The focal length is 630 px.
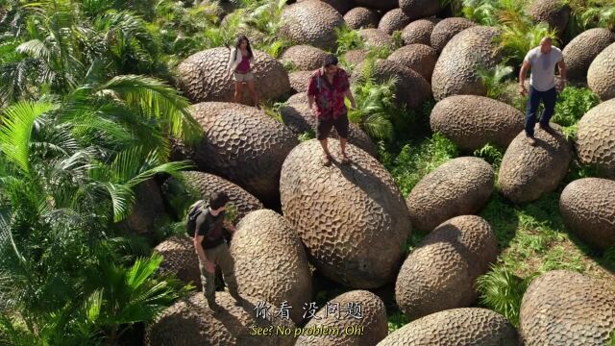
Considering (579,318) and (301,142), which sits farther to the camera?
(301,142)

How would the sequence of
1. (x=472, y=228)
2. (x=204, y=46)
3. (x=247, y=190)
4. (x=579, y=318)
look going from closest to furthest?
1. (x=579, y=318)
2. (x=472, y=228)
3. (x=247, y=190)
4. (x=204, y=46)

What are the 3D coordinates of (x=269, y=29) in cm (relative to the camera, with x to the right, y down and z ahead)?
(-80, -304, 1326)

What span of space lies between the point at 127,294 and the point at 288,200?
2493 mm

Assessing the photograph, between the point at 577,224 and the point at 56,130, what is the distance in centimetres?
586

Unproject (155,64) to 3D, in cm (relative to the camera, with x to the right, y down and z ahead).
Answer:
(-245, -174, 1008)

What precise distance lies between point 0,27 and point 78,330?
241 inches

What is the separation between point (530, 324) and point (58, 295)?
429cm

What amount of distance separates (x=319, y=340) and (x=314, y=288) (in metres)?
1.53

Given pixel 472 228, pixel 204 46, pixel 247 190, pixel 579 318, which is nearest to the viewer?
pixel 579 318

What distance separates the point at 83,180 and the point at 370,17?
29.9 feet

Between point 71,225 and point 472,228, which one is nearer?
point 71,225

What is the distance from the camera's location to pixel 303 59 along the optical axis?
11320mm

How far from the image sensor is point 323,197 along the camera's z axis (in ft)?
24.2

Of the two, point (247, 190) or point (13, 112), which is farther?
point (247, 190)

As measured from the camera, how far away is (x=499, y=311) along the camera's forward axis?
6.36 metres

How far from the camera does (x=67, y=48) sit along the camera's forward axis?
314 inches

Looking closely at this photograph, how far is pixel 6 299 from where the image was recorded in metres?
5.55

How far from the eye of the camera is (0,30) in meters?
9.63

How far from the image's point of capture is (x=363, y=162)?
7727 mm

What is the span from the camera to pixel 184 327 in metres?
6.11

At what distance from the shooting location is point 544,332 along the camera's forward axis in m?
5.61

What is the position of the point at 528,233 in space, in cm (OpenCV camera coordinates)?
(270, 74, 767)
